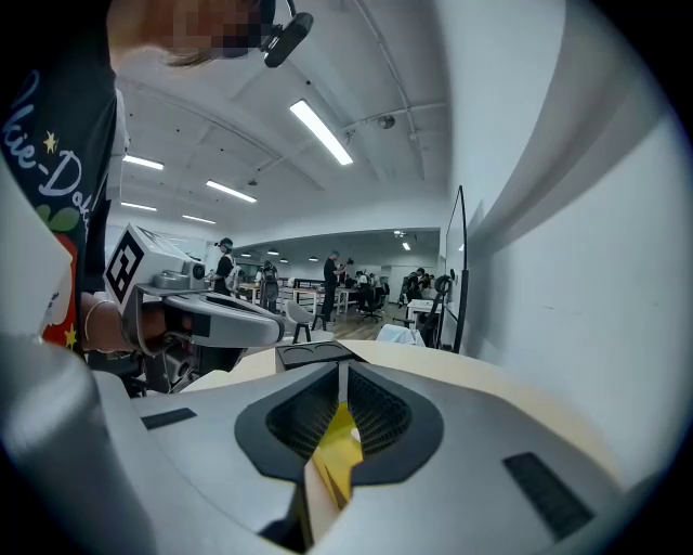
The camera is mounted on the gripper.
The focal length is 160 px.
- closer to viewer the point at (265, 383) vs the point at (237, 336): the point at (265, 383)
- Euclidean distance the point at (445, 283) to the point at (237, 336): 1.7 m
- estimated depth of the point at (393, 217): 3.0 m
